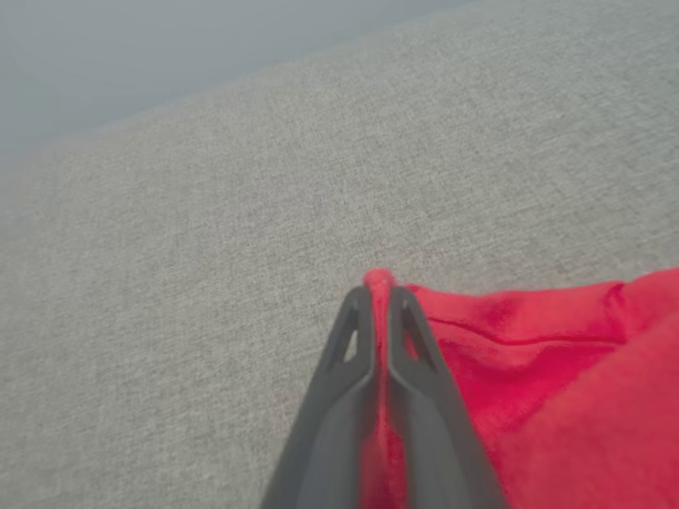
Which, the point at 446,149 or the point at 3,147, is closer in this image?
the point at 446,149

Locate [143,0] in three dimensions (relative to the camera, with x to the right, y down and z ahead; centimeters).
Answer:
(-18.6, -24.3, 46.2)

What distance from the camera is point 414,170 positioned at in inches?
6.61

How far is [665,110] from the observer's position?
0.504 feet

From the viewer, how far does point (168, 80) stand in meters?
0.519

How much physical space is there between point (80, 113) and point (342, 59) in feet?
1.260

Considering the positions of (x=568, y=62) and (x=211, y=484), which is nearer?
(x=211, y=484)

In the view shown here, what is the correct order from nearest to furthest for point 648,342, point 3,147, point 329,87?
point 648,342, point 329,87, point 3,147

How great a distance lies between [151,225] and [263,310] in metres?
0.074

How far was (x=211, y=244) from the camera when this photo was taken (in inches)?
6.77

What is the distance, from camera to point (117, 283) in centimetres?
17.2

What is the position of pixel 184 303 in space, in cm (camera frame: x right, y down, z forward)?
(-5.0, 1.6, 15.6)

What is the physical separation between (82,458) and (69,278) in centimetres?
7.5

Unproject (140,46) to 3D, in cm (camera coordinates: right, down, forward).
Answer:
(-19.9, -20.9, 48.9)

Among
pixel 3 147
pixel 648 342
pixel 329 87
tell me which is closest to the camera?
pixel 648 342

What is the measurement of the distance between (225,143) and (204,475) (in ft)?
0.488

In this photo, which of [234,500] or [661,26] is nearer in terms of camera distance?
[234,500]

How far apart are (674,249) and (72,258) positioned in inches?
8.23

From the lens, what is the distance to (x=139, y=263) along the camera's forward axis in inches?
6.93

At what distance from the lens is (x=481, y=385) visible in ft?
0.352

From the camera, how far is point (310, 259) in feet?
0.503

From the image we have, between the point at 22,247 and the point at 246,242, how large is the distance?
10.9cm

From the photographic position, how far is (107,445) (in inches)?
5.17
